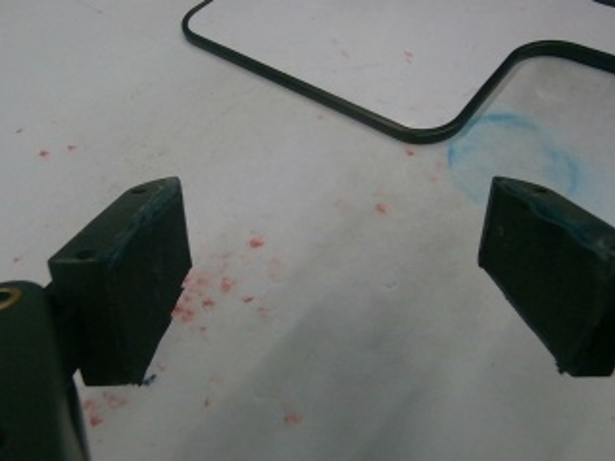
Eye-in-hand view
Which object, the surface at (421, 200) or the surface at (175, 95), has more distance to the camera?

The surface at (175, 95).

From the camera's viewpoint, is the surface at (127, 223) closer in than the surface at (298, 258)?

Yes.

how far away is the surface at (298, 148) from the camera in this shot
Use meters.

0.167 m.

